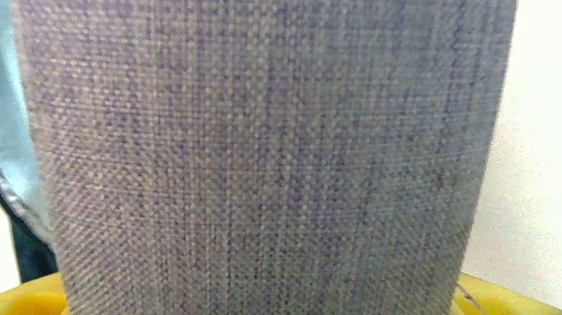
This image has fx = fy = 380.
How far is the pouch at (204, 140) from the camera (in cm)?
5.4
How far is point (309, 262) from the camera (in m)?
0.054
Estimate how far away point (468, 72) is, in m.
0.051
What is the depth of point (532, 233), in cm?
15.5
